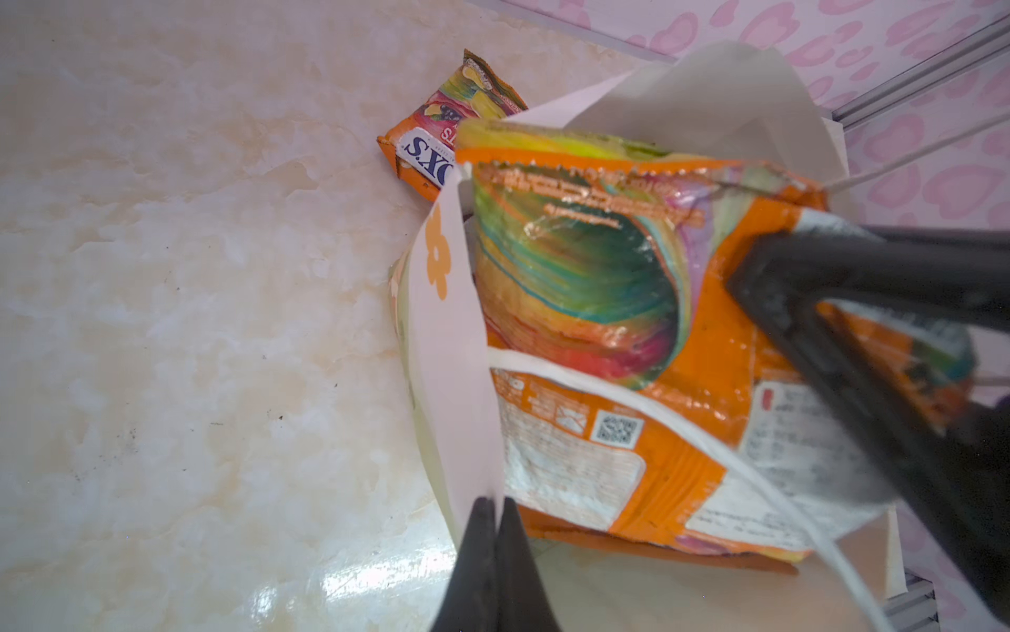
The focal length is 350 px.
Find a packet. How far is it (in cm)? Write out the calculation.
Pixel: (475, 95)
Edges: (398, 177), (497, 77)
Size in pixels = √((497 - 398)² + (177 - 77)²) = 141 px
Real size ≈ 13.8 cm
Distance = focal length · real size / size in pixels = 350 · 13.8 / 141 = 34.3 cm
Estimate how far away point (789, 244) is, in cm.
7.3
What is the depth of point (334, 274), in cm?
31.0
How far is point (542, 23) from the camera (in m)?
0.41
